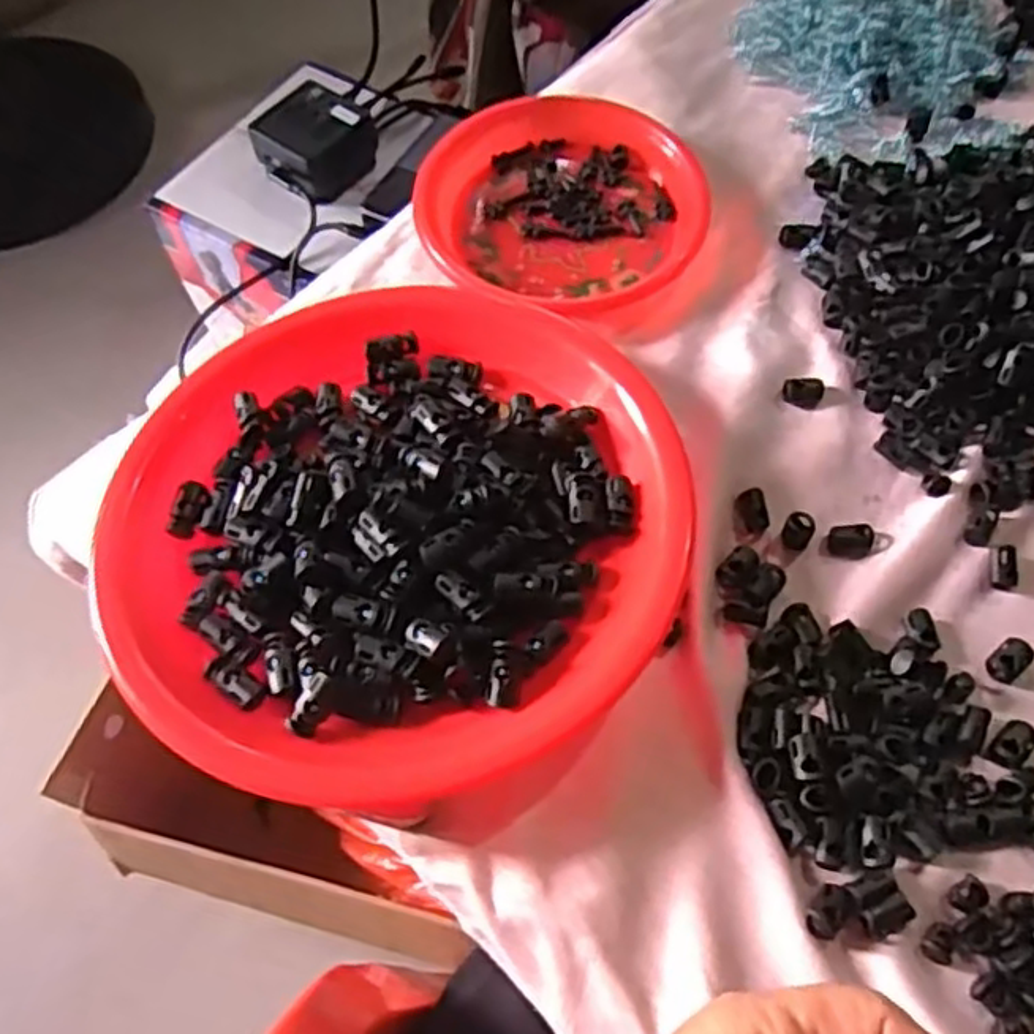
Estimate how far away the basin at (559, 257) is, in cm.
53.8
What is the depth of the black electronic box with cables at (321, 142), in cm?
76.6
